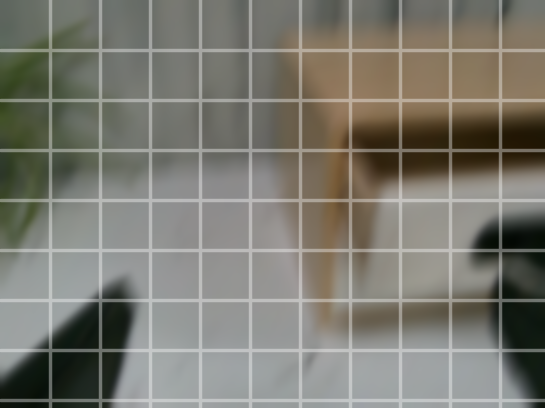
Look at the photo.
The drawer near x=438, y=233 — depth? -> The depth is 25.3 cm.
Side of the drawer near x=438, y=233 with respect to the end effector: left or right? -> From what I can see, right.
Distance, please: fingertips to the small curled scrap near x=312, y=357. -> The gap is 30.4 cm.
